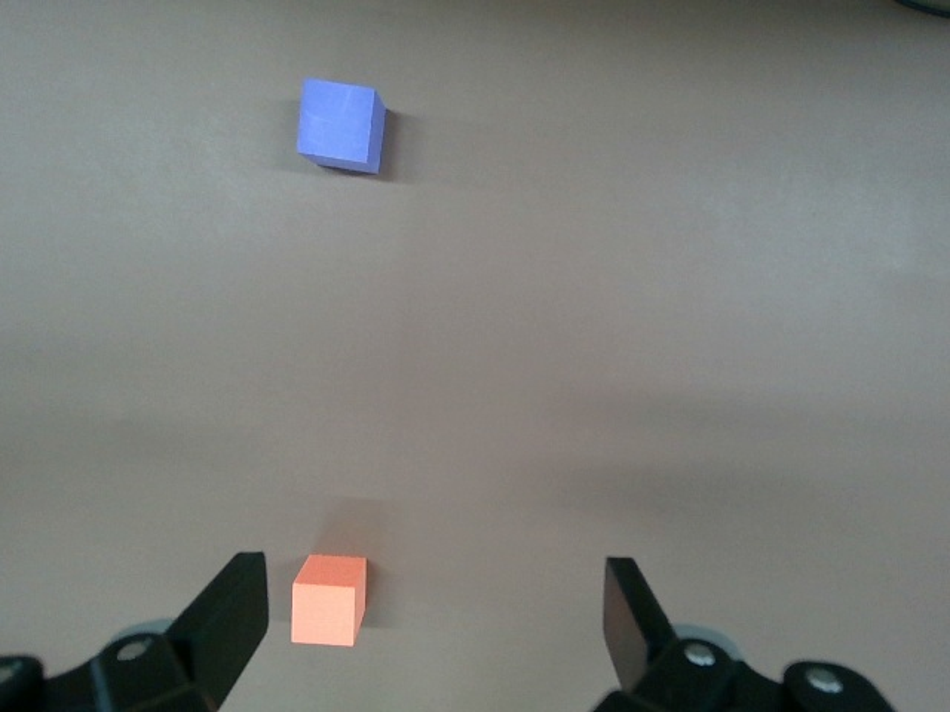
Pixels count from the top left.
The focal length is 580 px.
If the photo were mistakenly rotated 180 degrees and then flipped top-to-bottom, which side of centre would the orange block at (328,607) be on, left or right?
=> right
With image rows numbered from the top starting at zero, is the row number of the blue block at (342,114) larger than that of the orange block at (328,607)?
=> no
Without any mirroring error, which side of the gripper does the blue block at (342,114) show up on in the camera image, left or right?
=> left
